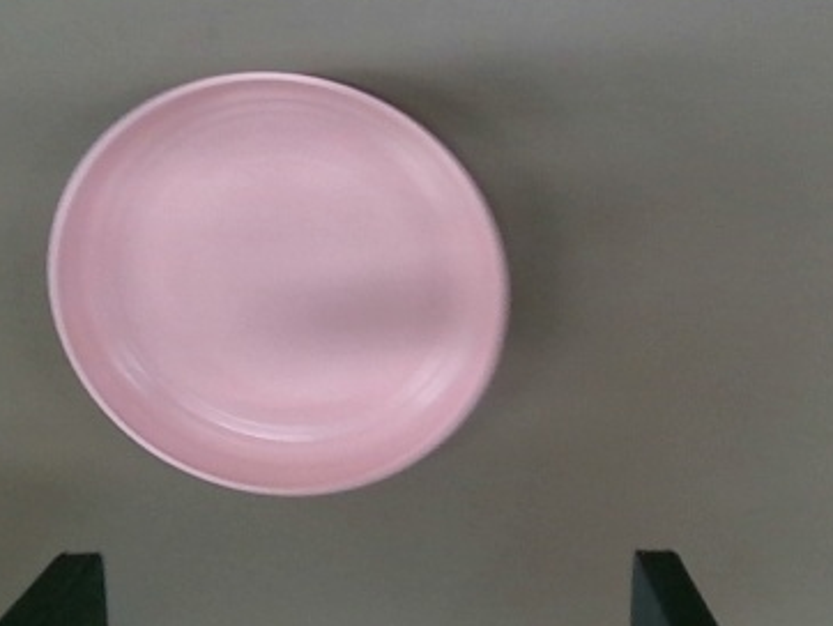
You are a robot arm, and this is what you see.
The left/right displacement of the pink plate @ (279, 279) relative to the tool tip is two inches left.
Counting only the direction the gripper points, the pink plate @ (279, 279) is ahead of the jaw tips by ten inches.
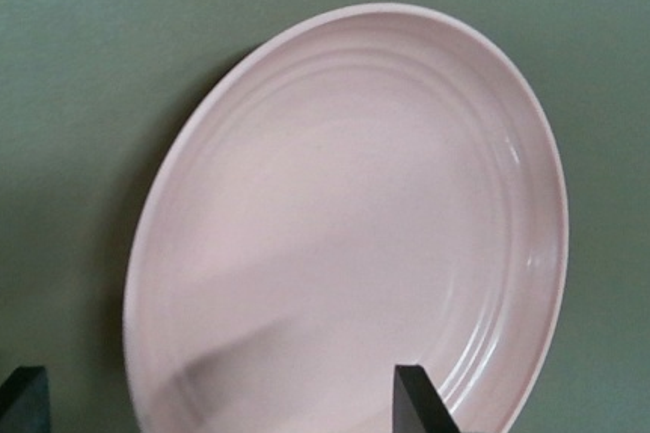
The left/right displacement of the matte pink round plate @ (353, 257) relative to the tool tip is two inches right.
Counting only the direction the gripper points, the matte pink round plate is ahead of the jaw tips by three inches.
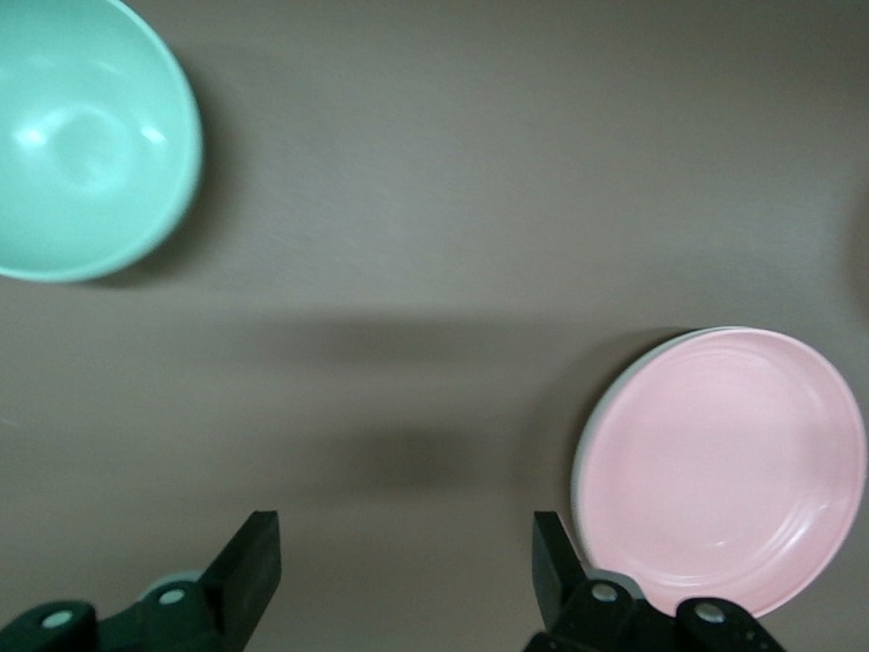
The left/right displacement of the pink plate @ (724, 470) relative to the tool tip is eight inches right.
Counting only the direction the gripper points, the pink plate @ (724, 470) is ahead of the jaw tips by seven inches.
